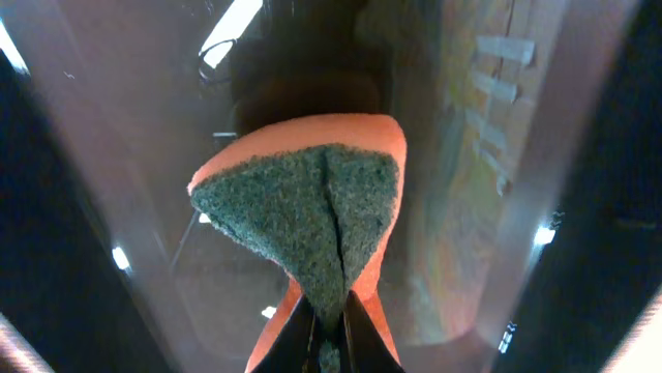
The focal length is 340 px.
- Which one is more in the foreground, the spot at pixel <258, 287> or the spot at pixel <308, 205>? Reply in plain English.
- The spot at pixel <308, 205> sits closer.
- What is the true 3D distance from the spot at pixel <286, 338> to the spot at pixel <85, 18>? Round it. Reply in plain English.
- Close to 4 in.
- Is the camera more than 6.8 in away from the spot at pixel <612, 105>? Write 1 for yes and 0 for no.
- 0
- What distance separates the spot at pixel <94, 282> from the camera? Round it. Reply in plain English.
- Roughly 5 in.
